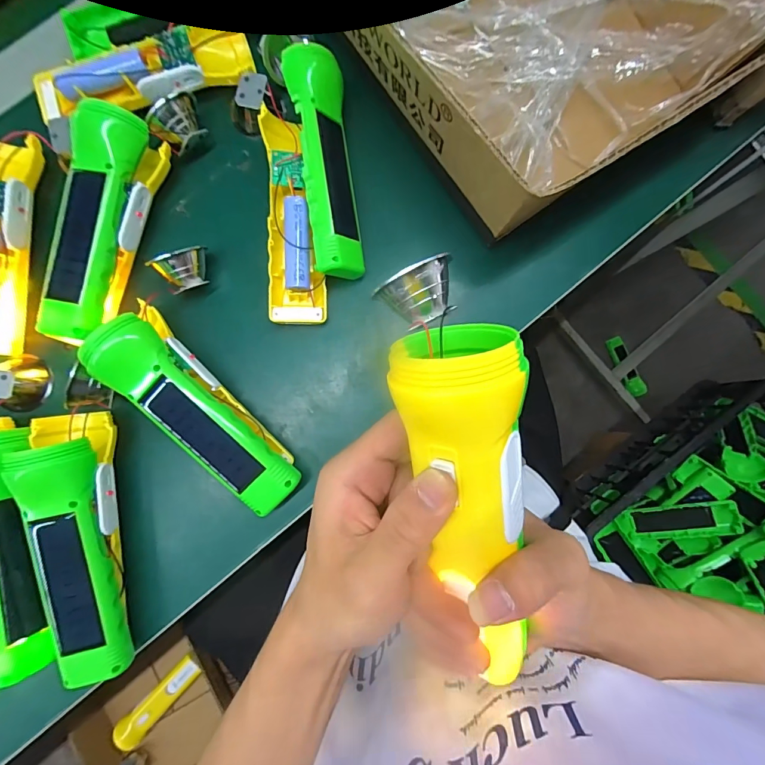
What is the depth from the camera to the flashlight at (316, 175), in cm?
29.9
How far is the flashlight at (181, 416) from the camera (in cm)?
28.3
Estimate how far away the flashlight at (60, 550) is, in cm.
27.4
